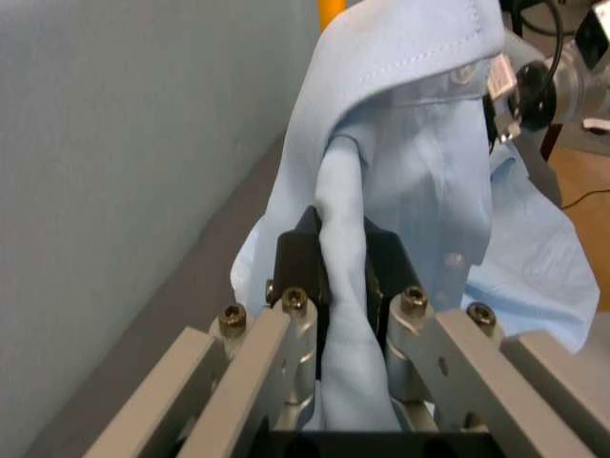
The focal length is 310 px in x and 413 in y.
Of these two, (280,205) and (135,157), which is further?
(135,157)

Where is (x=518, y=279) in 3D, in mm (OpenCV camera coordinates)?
(294, 49, 420)

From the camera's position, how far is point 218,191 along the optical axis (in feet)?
2.095

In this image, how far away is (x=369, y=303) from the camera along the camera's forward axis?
10.9 cm

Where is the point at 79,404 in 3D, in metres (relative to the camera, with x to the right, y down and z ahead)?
(-0.333, 0.193, 0.457)

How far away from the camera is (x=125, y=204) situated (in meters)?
0.475

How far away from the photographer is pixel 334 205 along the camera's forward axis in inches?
4.53

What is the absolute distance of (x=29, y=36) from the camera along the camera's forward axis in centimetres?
34.2

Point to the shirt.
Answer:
(401,154)

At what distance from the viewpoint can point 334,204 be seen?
11.5 cm

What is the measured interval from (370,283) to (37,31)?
0.442 metres

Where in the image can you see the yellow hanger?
(332, 12)

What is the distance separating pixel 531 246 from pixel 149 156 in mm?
588

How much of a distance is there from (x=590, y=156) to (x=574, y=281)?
3.220ft

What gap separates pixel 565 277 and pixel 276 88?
23.78 inches

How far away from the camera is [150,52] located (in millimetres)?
458

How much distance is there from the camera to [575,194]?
1003mm
